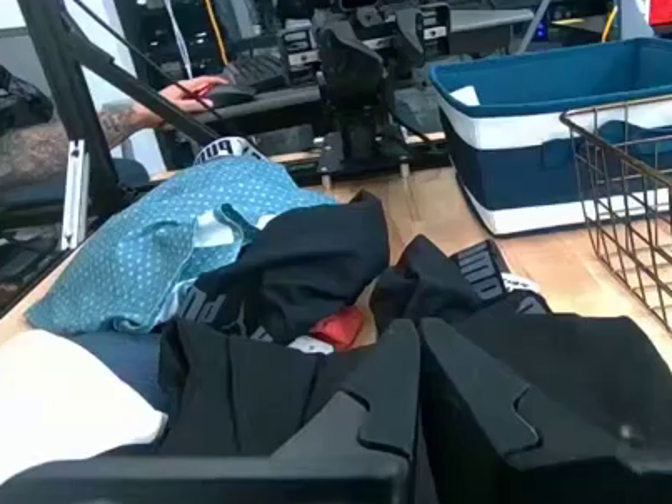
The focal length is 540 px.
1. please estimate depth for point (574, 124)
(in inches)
16 inches.
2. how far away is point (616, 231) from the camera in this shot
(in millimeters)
About 434 millimeters from the camera.
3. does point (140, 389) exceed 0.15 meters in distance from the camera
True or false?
True.
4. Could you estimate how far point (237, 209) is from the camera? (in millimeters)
Its depth is about 452 millimeters.
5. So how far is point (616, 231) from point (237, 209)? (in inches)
Estimated: 12 inches.
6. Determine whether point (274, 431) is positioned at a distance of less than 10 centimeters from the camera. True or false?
False.
